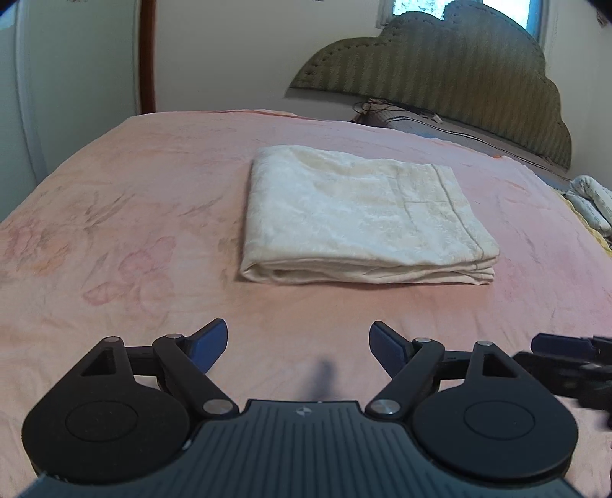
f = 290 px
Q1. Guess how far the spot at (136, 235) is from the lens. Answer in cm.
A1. The camera is 25.4 cm from the spot at (136, 235).

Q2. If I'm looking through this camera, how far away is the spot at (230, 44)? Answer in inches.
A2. 41.7 in, roughly.

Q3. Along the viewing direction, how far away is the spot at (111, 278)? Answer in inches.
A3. 8.2 in.

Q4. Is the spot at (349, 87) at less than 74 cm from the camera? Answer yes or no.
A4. no

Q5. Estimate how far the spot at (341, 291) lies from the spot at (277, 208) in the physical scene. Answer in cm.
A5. Straight line: 9.5 cm.

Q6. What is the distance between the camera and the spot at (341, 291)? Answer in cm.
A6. 24.3 cm from the camera.

